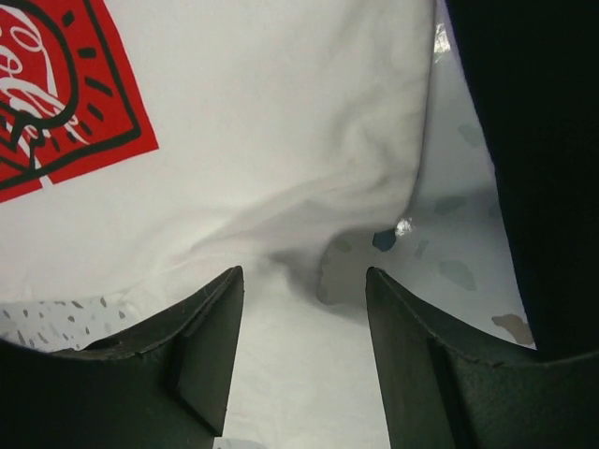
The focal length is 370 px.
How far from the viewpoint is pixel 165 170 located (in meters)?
0.236

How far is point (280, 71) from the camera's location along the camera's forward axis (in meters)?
0.175

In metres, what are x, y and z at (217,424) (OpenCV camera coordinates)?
(-0.026, 0.056, 0.105)

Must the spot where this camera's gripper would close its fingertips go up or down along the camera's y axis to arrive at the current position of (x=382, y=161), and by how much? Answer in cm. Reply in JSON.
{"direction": "up", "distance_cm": 4.9}

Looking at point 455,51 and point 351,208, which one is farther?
point 351,208

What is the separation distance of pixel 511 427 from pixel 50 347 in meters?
0.530

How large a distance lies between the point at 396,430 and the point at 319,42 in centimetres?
15.2

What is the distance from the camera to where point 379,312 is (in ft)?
0.396

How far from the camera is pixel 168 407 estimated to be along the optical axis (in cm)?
6.9

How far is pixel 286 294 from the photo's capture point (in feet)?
0.737

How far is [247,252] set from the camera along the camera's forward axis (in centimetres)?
22.7

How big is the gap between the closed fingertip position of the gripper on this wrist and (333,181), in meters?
0.055

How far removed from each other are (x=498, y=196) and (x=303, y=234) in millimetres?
97

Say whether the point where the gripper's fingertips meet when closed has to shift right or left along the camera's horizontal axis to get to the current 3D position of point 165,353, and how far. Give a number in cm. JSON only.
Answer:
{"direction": "left", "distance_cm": 2.5}

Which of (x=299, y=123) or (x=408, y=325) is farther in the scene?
(x=299, y=123)

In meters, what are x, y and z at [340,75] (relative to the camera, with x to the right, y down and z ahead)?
(0.015, -0.068, 0.162)

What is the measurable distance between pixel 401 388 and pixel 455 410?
0.113ft

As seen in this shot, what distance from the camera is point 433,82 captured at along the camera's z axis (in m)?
0.146

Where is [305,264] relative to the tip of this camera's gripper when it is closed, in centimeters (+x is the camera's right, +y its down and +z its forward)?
(0.1, 0.1, 6.0)

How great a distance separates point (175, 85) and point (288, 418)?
23.6 cm

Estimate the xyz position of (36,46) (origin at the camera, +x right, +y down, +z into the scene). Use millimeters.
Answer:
(-185, -126, 250)

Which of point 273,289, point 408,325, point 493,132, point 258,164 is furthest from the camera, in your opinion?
point 273,289

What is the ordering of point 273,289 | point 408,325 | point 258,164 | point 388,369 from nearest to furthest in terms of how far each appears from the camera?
1. point 408,325
2. point 388,369
3. point 258,164
4. point 273,289

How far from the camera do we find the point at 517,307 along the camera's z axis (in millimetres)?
162

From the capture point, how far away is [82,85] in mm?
243

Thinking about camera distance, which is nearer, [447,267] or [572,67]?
[572,67]

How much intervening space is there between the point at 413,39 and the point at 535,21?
0.045 meters
